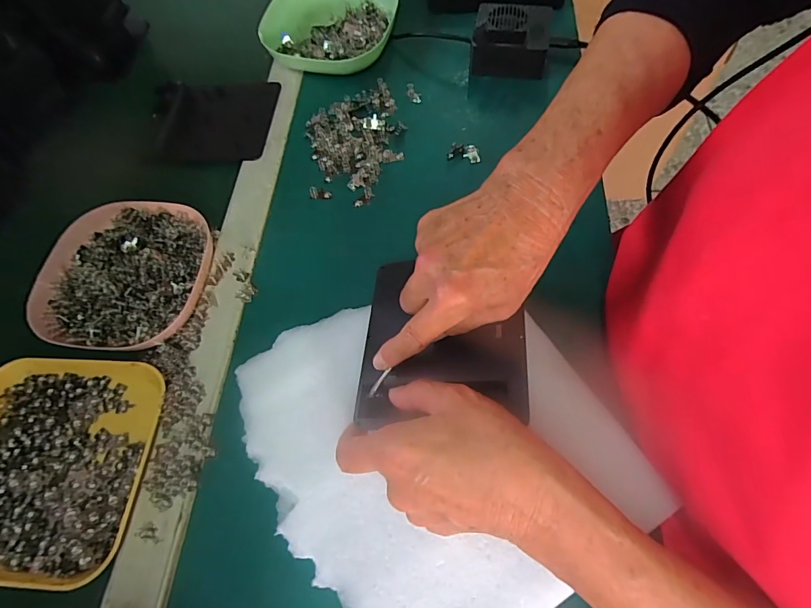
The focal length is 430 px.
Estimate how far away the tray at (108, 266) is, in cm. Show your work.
Endpoints: (37, 276), (208, 276)
Physical size ≈ 14.3 cm
Size in the image = 208 - 37 = 171 px
Distance = focal length × physical size / size in the image = 430 × 14.3 / 171 = 36.0 cm
